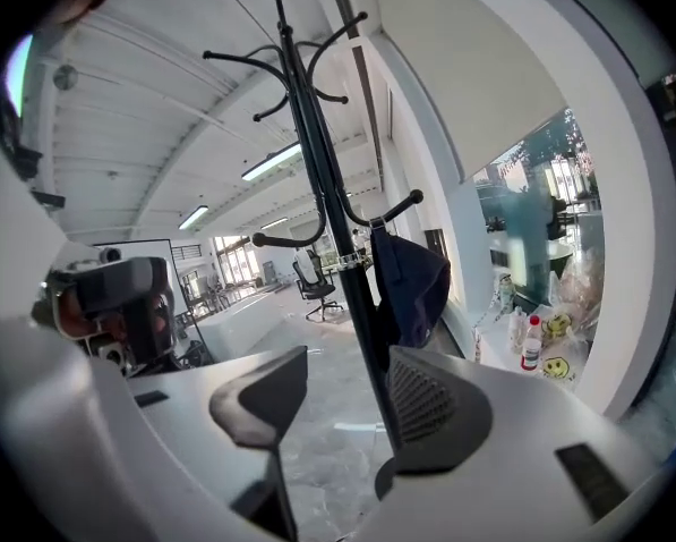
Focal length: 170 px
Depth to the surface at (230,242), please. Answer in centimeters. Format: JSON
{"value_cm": 395.9}

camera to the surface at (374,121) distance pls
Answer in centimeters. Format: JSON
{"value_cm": 201.6}

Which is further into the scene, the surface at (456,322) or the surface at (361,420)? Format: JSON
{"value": "surface at (456,322)"}

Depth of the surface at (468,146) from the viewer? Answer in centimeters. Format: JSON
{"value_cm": 56.8}

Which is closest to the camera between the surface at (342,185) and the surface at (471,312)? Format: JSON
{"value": "surface at (342,185)"}

